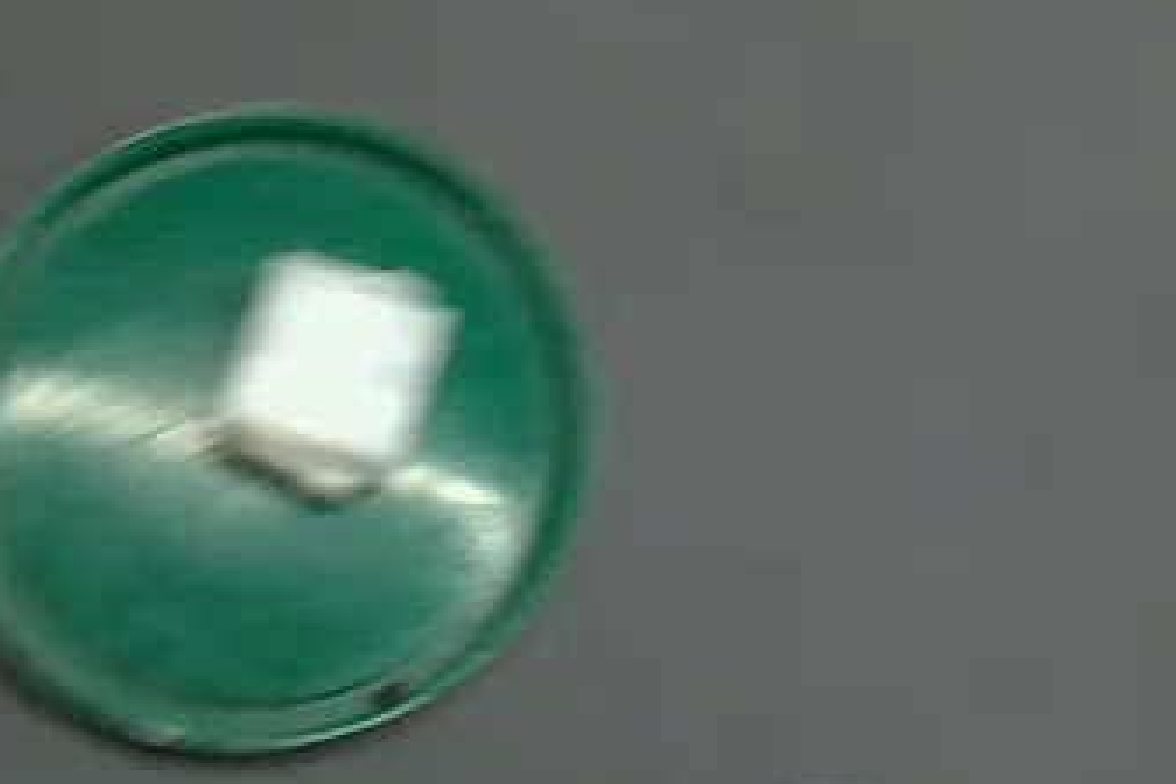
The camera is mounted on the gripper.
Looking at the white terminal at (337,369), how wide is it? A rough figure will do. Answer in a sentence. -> Side to side, the width of the white terminal at (337,369) is about 0.03 m.
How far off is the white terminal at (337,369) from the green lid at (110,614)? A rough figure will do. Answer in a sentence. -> The direct distance between the green lid at (110,614) and the white terminal at (337,369) works out to 0.04 m.
